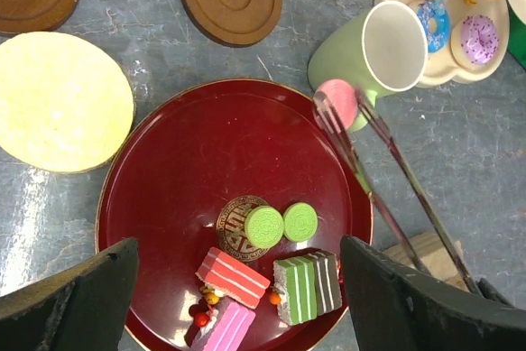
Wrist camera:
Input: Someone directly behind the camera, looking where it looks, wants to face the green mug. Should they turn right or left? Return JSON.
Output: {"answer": "right"}
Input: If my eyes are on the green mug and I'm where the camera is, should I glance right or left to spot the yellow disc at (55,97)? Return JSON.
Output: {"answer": "left"}
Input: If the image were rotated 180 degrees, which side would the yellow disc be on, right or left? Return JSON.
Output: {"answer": "right"}
